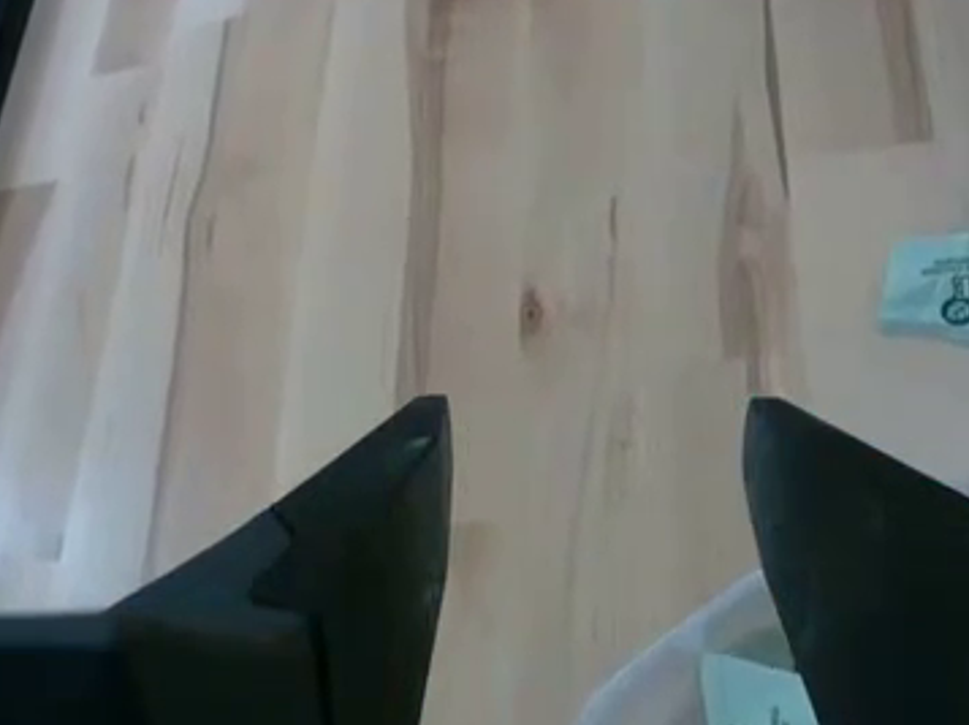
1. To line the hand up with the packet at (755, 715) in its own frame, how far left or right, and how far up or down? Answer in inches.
1.7 in to the right, 4.2 in down
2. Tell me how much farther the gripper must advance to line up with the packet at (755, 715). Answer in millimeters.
58 mm
